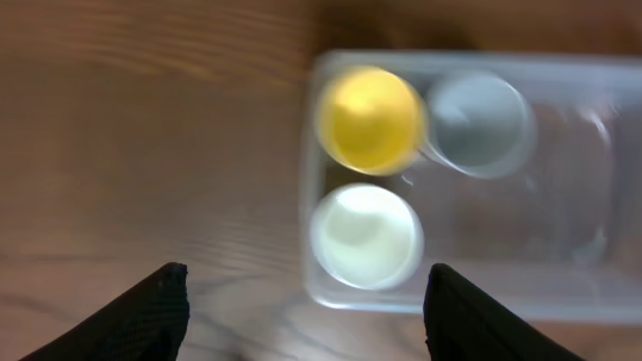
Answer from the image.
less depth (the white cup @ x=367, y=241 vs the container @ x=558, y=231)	white cup
